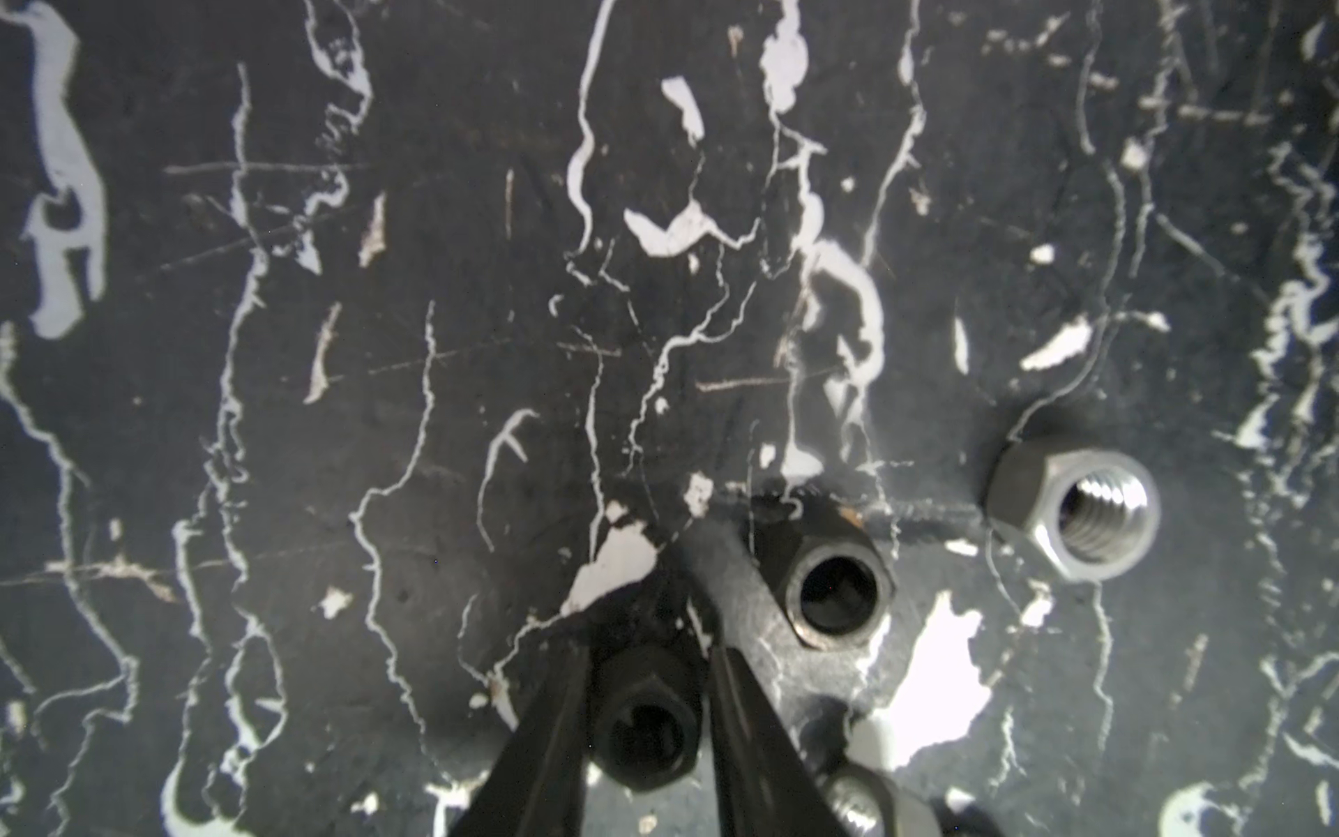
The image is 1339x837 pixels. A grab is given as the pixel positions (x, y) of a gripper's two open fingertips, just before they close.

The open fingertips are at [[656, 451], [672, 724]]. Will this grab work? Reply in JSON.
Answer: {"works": false, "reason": "misses"}

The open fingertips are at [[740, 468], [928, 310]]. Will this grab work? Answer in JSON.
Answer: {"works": false, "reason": "misses"}

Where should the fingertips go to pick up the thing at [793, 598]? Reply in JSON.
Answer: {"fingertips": [[733, 642], [907, 489]]}

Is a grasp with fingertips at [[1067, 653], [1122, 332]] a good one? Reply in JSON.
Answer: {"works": true}

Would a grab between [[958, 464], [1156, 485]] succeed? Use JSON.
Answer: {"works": true}

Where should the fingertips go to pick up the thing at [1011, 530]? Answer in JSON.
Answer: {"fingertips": [[994, 392], [1118, 591]]}

